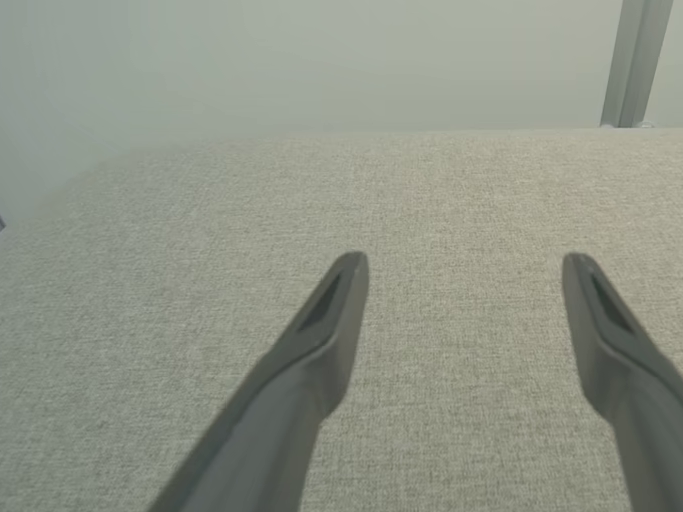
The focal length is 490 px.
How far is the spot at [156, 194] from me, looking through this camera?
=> 15 inches
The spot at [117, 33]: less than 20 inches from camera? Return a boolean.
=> False
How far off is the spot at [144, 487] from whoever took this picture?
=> 8 inches
